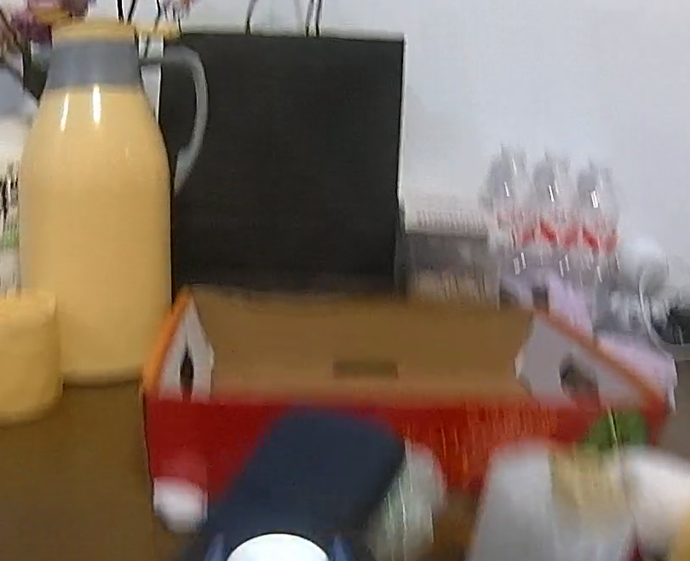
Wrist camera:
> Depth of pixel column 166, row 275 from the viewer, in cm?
56.0 centimeters
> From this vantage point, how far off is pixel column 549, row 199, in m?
0.788 meters
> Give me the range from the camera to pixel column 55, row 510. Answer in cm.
32.0 centimeters
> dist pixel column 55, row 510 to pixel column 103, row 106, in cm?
33.1 centimeters
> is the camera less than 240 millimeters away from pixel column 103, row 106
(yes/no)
no
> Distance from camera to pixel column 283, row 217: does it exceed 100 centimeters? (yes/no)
no
